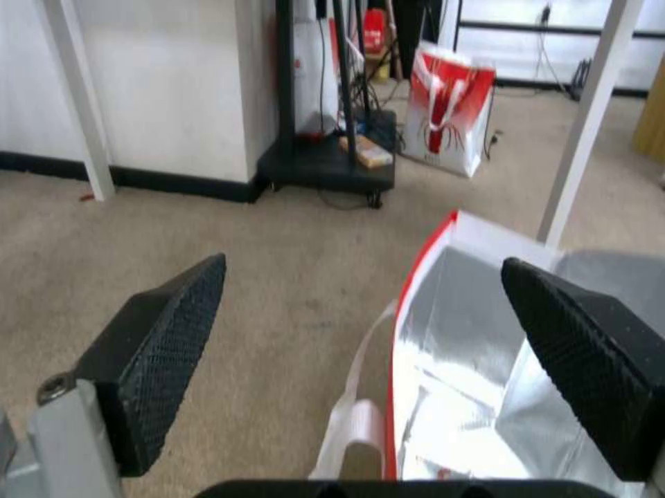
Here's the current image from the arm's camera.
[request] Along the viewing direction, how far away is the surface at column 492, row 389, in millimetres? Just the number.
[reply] 361
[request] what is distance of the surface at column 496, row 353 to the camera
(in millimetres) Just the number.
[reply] 339
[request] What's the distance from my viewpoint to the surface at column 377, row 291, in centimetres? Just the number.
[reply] 72.0
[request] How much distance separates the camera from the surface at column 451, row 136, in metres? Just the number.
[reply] 1.169
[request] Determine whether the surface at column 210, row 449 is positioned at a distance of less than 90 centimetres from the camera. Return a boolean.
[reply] true
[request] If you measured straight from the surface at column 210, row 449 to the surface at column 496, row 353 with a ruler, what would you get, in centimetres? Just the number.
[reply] 36.8
